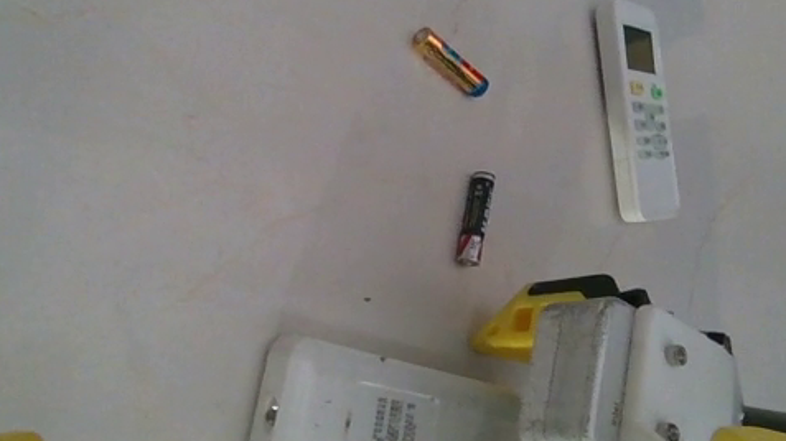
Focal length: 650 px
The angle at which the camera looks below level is 46°.
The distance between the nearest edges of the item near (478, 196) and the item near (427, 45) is 4 cm.
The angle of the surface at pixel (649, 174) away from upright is 87°.
